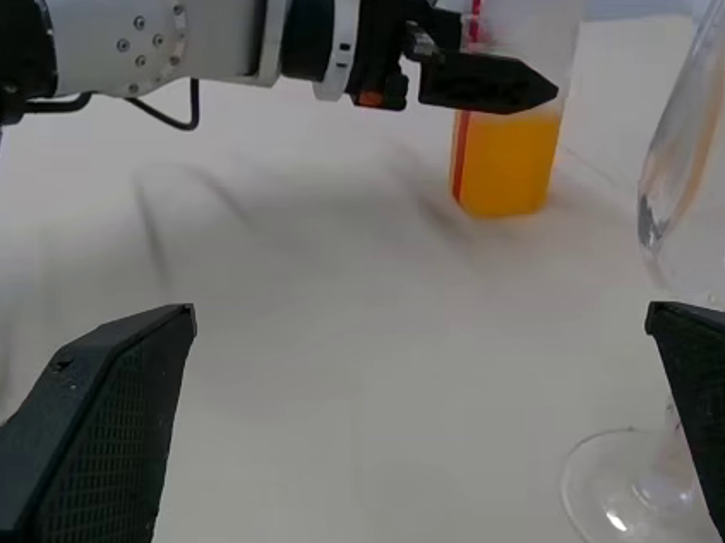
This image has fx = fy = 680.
<question>What is the depth value of the point at (26,302)?</question>
<answer>Around 33.2 cm</answer>
<question>How much greater is the camera distance to the point at (127,218) than to the point at (720,345)?</question>
<answer>Around 31.3 cm</answer>
<question>Tell me the distance from the viewpoint to the point at (86,350).</question>
<answer>Around 7.7 cm</answer>
<question>depth check: the point at (520,206) beyond the point at (664,314)?</question>
<answer>Yep</answer>
<question>Quick check: how far is the point at (86,350) from the point at (664,314)?</question>
<answer>Around 8.2 cm</answer>
<question>What's the camera's distance to the point at (240,244)?</question>
<answer>Around 37.8 cm</answer>
<question>How far apart, point to point, are the point at (240,244) and the point at (127,218)?</question>
<answer>Around 7.6 cm</answer>
<question>Straight-line distance, the point at (720,345) to the point at (26,302)?</question>
<answer>Around 32.5 cm</answer>
